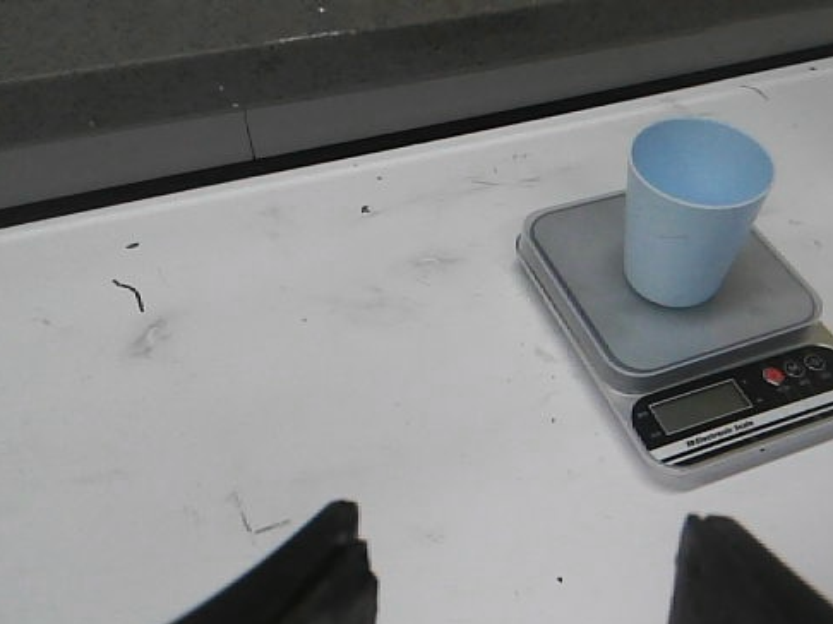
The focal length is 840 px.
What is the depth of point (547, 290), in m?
0.501
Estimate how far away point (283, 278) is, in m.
0.528
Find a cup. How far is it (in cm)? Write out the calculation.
Location: (698, 172)
Edge pixels: (694, 303), (701, 118)
Size in the image = √((701 - 694)² + (303 - 118)²) = 185 px
True size ≈ 10.0 cm
Distance = focal length · true size / size in the image = 840 · 10.0 / 185 = 45.4 cm
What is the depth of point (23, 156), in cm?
51.8
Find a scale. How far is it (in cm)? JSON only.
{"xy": [720, 386], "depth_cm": 46.4}
